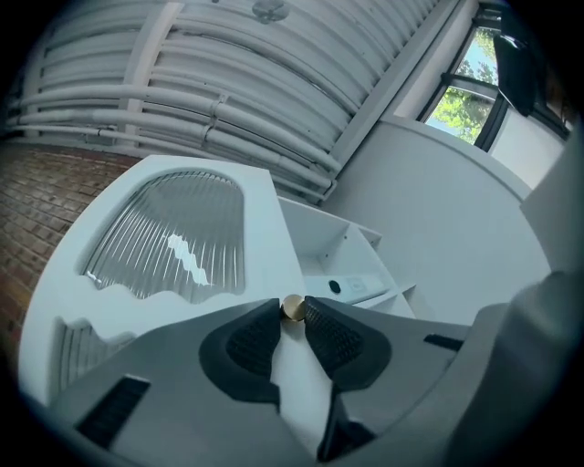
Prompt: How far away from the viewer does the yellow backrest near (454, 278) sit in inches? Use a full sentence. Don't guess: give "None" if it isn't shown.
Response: None

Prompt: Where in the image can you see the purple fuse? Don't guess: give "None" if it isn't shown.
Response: None

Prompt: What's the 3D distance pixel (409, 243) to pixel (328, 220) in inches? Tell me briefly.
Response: Straight-line distance, pixel (409, 243) to pixel (328, 220): 25.0 inches.

